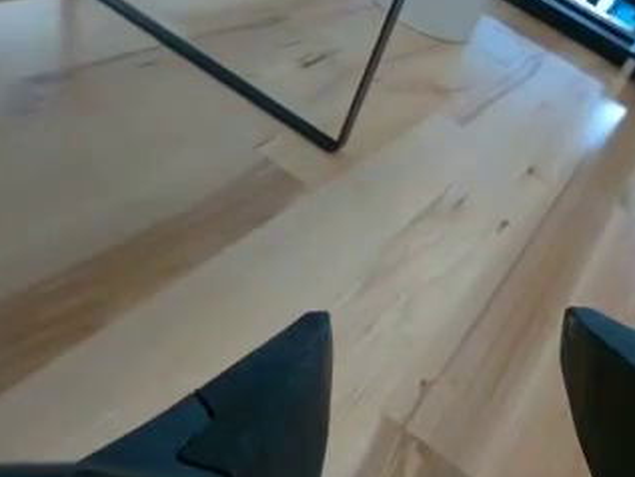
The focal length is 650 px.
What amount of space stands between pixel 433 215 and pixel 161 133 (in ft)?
0.465

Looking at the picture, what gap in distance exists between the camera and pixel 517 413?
0.254 metres

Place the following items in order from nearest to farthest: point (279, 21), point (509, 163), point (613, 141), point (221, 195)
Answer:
point (221, 195) < point (509, 163) < point (279, 21) < point (613, 141)

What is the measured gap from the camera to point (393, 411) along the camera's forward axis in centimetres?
23.7

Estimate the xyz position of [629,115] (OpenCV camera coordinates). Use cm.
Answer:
(28.0, -11.0, 55.1)

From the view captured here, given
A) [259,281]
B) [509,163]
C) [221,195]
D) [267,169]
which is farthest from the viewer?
[509,163]

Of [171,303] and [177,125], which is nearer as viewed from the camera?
[171,303]

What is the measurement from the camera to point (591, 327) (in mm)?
91

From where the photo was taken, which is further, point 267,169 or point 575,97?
point 575,97

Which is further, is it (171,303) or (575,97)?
(575,97)

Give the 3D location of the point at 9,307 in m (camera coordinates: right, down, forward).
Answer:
(-0.100, 0.022, 0.223)

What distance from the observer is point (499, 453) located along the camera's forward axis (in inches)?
9.32

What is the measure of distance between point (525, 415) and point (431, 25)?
36.5 centimetres

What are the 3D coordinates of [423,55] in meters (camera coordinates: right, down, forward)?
(0.083, -0.142, 0.492)

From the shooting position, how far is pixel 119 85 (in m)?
0.336

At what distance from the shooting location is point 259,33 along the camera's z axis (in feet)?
1.406

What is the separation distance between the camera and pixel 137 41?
373 mm

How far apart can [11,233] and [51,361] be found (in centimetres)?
5.9

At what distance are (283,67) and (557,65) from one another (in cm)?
30.8

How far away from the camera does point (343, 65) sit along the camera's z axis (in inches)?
17.11

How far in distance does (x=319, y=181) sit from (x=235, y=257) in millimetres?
76

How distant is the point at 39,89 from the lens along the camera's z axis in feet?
1.026

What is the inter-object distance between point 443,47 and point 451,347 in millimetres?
326
